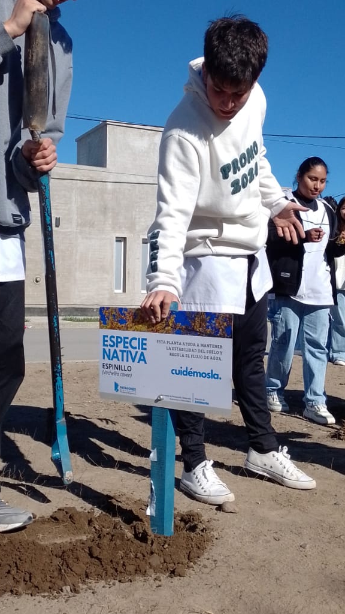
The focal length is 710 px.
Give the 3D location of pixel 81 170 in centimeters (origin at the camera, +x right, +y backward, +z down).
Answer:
(-330, -2551, -497)

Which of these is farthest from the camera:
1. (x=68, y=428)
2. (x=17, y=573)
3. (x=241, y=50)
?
(x=68, y=428)

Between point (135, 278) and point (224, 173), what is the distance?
23.8m

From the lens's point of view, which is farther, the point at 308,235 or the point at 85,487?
the point at 308,235

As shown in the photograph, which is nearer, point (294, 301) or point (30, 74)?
point (30, 74)

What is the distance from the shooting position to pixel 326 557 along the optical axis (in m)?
2.69

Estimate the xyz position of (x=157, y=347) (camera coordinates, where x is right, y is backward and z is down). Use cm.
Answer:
(-6, -269, 15)

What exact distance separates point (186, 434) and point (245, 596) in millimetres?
1091

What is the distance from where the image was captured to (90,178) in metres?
25.6

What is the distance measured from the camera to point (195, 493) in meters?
3.32

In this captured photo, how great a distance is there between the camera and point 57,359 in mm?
3153

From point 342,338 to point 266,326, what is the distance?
5574mm

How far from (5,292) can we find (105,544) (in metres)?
1.04

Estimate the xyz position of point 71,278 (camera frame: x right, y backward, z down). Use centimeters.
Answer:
(-362, -2535, -104)

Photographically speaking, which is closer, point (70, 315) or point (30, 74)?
point (30, 74)

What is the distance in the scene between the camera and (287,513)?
317 cm

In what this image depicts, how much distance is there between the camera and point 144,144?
29.7 m

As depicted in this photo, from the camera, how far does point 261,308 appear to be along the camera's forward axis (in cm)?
360

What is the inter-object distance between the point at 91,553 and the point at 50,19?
2.13 m

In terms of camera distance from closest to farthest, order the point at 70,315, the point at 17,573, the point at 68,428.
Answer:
the point at 17,573 → the point at 68,428 → the point at 70,315

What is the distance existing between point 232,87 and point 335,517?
75.3 inches

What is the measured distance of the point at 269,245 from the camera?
218 inches

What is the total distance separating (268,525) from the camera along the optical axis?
3.02m
